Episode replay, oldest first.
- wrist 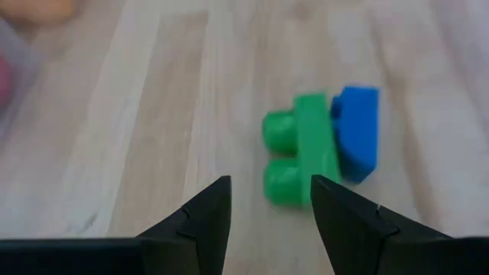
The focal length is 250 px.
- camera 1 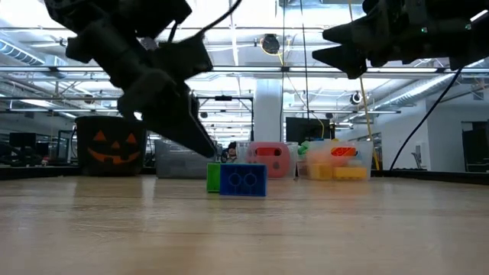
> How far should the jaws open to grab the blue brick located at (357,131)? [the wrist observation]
0.022 m.
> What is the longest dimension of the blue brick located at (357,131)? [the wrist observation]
0.055 m.
